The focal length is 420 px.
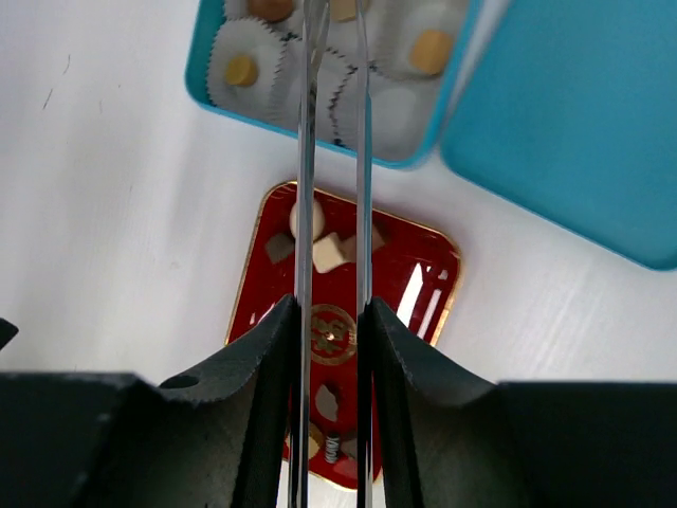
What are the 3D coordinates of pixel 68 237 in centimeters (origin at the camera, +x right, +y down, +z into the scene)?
(-27.9, -1.6, 42.1)

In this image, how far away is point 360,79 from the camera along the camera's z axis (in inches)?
11.44

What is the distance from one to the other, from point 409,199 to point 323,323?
0.127m

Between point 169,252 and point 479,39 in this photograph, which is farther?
point 169,252

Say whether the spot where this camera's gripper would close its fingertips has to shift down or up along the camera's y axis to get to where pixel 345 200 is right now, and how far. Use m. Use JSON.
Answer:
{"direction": "up", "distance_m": 0.059}

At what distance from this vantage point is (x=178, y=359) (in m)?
0.407

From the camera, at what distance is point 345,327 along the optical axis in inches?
13.82

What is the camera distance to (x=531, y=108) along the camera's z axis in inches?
11.36

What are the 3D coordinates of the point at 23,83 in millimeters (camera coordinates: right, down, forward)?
(-314, -169, 407)

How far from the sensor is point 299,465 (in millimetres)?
124

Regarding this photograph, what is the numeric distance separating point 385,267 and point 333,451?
0.170m

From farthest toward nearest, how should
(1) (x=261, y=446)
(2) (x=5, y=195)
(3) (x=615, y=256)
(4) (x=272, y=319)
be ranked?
(2) (x=5, y=195)
(3) (x=615, y=256)
(4) (x=272, y=319)
(1) (x=261, y=446)

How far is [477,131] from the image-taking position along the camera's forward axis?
0.301 metres

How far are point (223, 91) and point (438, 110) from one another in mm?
177

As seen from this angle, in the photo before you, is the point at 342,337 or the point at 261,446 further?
the point at 342,337

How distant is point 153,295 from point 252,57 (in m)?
0.239

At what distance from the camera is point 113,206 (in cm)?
40.0

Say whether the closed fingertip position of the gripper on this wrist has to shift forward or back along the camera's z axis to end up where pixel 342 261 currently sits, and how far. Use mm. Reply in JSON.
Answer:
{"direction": "forward", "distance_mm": 178}

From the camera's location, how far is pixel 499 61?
0.950 feet

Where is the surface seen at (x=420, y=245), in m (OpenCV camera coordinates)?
(0.062, -0.007, 0.322)

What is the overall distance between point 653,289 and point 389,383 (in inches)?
11.63

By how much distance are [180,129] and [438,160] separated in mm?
227

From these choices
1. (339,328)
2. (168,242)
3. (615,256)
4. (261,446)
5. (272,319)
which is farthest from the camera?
(168,242)

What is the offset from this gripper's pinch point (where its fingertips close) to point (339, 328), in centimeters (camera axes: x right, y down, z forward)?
(0.2, 4.6, 20.3)

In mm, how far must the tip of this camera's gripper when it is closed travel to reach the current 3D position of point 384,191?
193

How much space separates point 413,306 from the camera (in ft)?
1.086

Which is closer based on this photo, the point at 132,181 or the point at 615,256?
the point at 615,256
